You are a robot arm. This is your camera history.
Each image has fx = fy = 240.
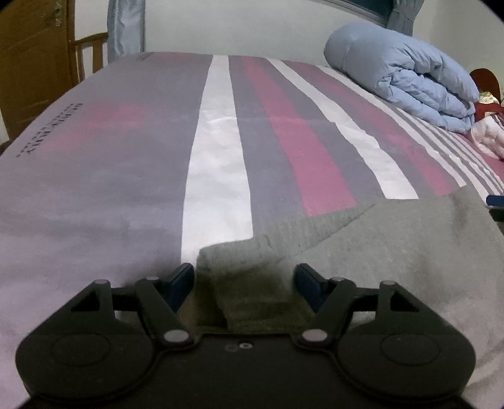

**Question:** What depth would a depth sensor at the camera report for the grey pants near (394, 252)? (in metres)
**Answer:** 0.164

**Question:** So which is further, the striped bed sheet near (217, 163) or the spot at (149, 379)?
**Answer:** striped bed sheet near (217, 163)

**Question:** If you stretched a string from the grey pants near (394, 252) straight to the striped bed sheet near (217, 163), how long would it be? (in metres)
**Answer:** 0.178

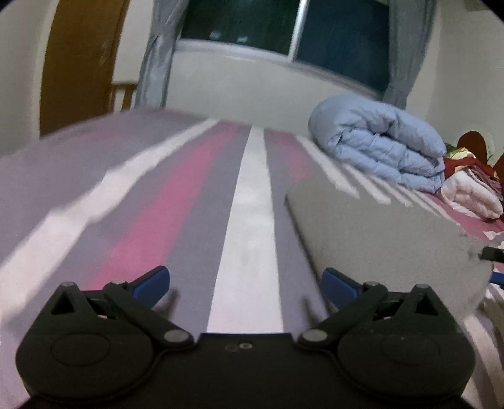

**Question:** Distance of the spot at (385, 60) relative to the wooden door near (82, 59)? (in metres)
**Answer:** 2.309

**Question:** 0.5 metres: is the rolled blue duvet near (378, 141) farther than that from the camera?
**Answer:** Yes.

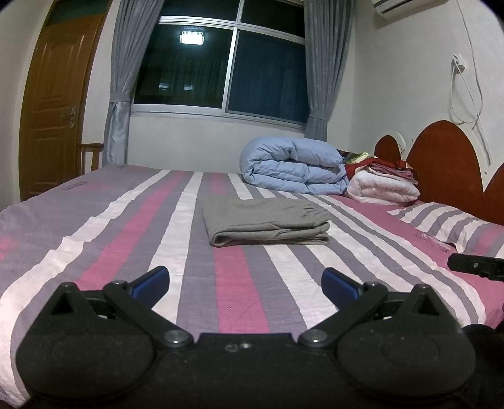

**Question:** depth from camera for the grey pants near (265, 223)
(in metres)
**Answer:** 0.459

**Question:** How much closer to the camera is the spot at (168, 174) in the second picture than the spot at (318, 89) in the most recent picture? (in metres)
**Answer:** 1.426

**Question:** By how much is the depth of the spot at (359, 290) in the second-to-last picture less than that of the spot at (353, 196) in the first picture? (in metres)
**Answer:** 0.111

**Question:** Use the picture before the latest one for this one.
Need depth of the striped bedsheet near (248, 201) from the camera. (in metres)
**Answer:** 0.322

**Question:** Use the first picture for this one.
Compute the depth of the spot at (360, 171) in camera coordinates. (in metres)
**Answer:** 0.242

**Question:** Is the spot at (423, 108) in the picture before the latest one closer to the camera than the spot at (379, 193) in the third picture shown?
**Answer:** No.

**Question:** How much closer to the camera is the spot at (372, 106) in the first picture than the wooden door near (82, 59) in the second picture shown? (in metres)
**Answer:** 0.660

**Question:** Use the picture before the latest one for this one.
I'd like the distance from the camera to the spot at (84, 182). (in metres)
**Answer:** 0.277

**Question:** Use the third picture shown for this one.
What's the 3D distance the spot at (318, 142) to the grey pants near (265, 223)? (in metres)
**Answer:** 0.808

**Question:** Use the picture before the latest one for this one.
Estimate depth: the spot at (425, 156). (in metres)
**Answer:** 0.671

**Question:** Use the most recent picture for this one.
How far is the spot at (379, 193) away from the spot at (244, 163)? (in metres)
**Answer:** 0.751

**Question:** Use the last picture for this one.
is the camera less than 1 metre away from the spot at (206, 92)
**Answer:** No.

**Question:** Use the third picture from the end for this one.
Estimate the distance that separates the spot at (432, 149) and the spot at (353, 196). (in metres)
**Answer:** 0.324

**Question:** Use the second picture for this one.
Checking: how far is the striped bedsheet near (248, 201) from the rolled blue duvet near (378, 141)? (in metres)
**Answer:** 0.605

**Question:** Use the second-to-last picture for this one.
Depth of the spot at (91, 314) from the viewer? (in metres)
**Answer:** 0.062

